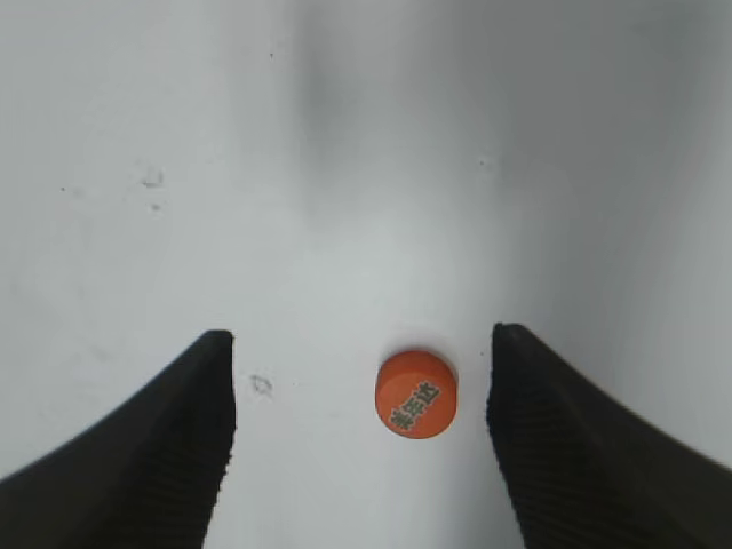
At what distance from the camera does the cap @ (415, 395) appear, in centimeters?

~19.7 centimeters

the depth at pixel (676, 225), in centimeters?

~17.5 centimeters

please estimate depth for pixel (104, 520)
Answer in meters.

~0.063 meters

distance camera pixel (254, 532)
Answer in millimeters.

~245 millimeters

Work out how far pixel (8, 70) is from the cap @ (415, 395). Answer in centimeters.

~17.1 centimeters

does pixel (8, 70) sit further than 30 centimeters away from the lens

No

